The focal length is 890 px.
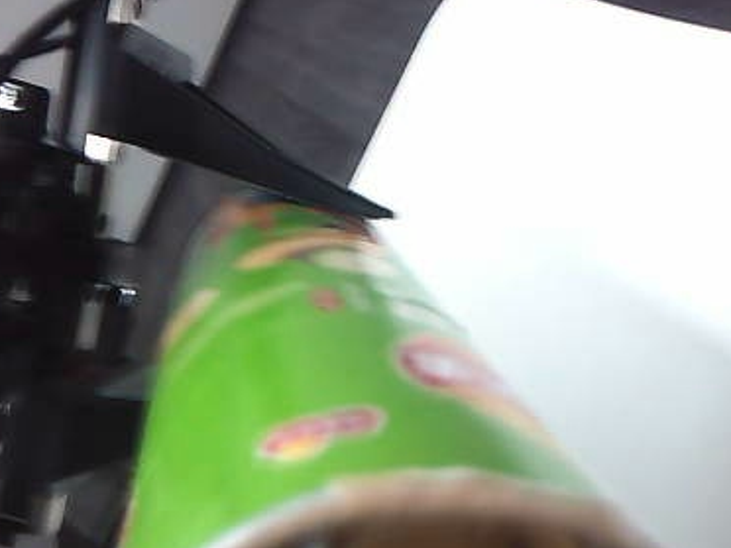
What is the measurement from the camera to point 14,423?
0.238 metres

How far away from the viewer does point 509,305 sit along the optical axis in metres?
0.413

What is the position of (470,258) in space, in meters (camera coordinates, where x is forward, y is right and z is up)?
(0.454, 0.053, 0.008)

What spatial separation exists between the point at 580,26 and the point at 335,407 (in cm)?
38.2

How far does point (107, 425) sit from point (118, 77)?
0.094 metres

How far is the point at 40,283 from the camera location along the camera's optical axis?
0.254 meters

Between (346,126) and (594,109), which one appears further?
(346,126)

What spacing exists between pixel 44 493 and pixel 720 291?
23.3 centimetres

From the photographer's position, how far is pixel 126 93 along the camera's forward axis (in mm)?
236

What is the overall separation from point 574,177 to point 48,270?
0.799ft

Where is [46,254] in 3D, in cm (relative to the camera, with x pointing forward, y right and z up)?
(25.3, -9.0, 0.5)

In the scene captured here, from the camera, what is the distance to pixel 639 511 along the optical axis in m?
0.311

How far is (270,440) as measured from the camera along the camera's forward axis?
10.2cm

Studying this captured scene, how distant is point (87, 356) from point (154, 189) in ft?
9.970

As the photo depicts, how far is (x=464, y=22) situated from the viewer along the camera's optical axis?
1.797 ft

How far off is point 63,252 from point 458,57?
0.338 m

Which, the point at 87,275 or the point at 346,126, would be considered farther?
the point at 346,126

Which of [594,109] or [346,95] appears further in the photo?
[346,95]

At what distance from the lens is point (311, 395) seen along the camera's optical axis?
4.39 inches

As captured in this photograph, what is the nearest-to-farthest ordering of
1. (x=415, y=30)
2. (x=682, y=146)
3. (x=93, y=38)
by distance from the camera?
(x=93, y=38), (x=682, y=146), (x=415, y=30)

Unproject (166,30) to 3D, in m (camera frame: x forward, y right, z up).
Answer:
(3.052, -0.671, 0.817)

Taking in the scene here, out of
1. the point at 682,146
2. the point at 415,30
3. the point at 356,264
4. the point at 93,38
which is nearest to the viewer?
the point at 356,264

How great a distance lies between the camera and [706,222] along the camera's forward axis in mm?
334
